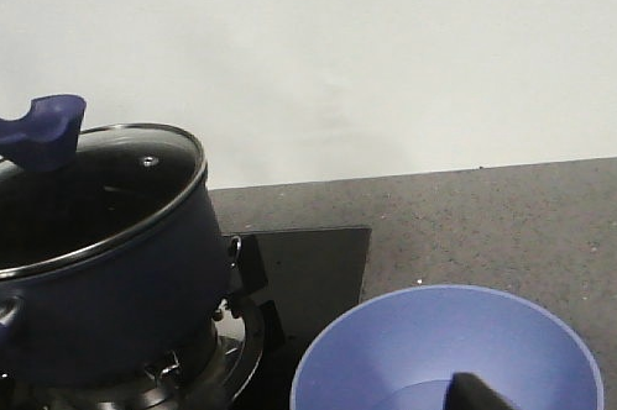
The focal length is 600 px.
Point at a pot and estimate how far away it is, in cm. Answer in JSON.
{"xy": [83, 261], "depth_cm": 30.5}
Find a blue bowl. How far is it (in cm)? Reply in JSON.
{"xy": [372, 378], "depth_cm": 37.0}
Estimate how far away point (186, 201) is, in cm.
34.3
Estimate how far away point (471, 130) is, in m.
0.61
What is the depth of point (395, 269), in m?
0.50
